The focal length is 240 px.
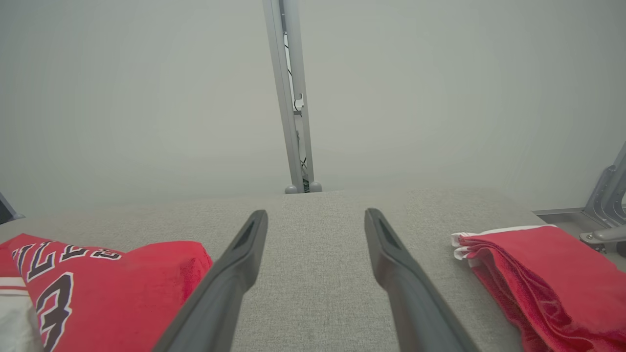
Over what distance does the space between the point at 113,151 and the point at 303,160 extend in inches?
21.90

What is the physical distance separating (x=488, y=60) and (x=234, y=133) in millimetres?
682

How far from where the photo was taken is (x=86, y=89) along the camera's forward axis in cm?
60.8

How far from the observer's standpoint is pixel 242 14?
543 mm

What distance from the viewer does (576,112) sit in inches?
24.94

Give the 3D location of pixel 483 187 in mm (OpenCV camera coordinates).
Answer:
(319, -14, 445)

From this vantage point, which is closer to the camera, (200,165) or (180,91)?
(180,91)

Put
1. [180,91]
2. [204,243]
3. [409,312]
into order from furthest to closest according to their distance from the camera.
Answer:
[180,91] → [204,243] → [409,312]

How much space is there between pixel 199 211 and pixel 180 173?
0.383 m

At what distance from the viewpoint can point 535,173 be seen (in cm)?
73.1

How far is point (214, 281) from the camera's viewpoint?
0.228ft

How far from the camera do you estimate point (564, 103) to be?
2.046 feet

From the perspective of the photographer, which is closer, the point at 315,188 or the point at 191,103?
the point at 191,103

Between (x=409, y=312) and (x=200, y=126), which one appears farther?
(x=200, y=126)

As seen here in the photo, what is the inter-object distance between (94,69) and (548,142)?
49.31 inches

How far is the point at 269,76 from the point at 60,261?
552 mm

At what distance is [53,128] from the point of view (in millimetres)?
652

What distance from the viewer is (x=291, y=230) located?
1.126 ft

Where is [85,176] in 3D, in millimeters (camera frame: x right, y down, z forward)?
(-705, -59, 730)

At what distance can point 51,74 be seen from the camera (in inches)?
22.96

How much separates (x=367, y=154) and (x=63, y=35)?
0.825 m

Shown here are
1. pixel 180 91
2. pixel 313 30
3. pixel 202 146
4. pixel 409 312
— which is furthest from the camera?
pixel 202 146

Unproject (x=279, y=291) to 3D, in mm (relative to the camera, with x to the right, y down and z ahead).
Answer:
(-35, 99, 250)
